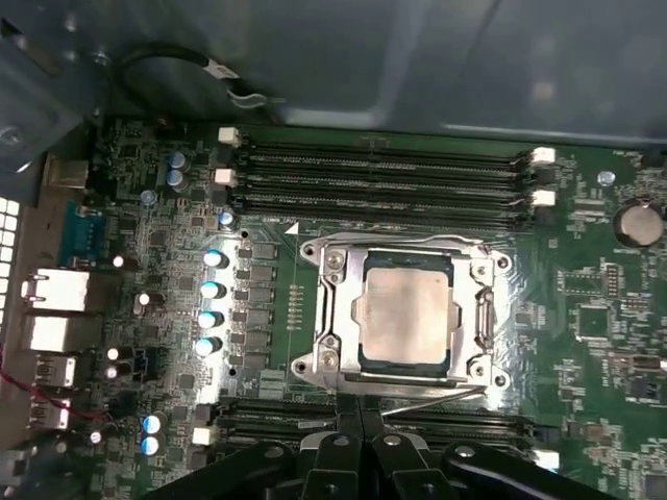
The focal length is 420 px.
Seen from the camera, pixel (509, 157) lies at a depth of 0.20 m.
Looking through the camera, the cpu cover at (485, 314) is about 0.19 m away.
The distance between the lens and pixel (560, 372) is 0.19 m.
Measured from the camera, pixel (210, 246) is 0.20 m away.
